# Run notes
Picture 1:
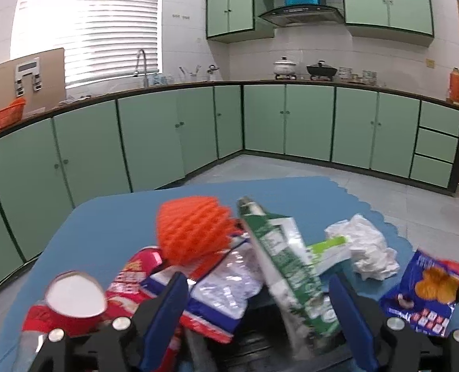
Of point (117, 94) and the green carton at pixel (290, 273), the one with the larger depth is point (117, 94).
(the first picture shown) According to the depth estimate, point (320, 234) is 328 mm from the camera.
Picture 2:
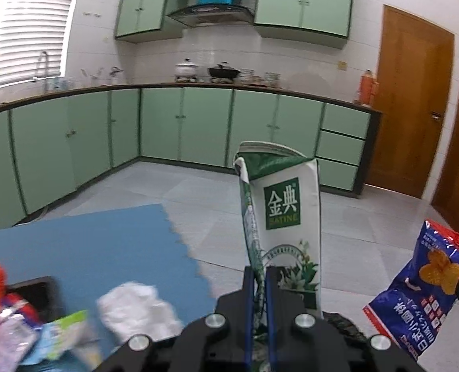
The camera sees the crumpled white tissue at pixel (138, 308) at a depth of 192 mm.
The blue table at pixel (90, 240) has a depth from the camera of 346 mm.
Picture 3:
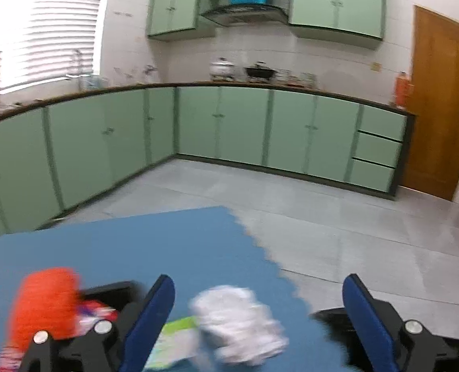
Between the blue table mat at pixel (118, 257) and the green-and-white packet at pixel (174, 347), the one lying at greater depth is the blue table mat.
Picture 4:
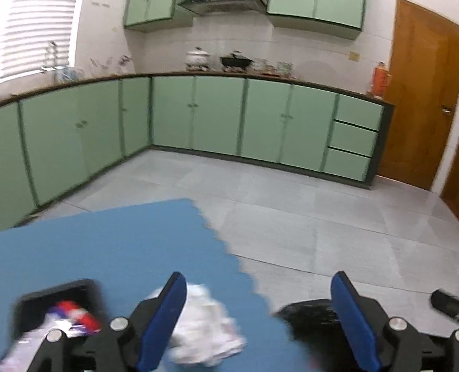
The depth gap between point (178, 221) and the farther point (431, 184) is 1704 mm.
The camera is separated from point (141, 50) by 2565 mm.
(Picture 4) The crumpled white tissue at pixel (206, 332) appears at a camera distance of 188 mm.
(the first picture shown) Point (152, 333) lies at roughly 69 mm from the camera.
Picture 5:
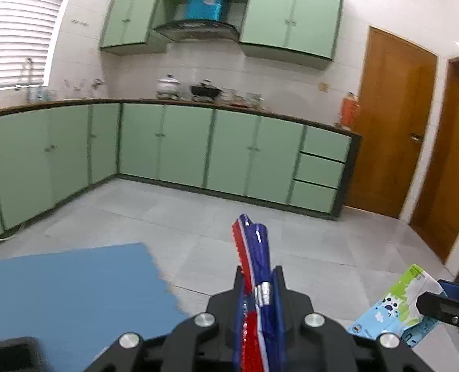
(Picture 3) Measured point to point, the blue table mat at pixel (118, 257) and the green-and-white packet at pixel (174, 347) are 228 mm apart.
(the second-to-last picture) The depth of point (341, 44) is 1963 mm.
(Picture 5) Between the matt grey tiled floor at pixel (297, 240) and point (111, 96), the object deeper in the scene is point (111, 96).
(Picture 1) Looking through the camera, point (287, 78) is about 2331 mm away.
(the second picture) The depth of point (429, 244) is 150 mm.
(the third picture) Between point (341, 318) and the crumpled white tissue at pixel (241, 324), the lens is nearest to the crumpled white tissue at pixel (241, 324).
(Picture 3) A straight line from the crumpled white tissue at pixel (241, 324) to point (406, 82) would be 2256 mm long.
